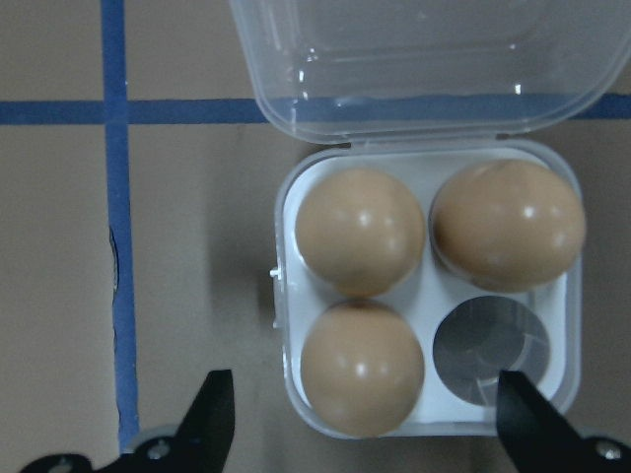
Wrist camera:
* **distance between the egg tray near (427, 297) and the spot at (593, 169) (meters):** 0.087
* **the spot at (417, 235) camera distance (meters):** 0.139
* **range the spot at (214, 134) to the spot at (33, 154) (meters):** 0.079
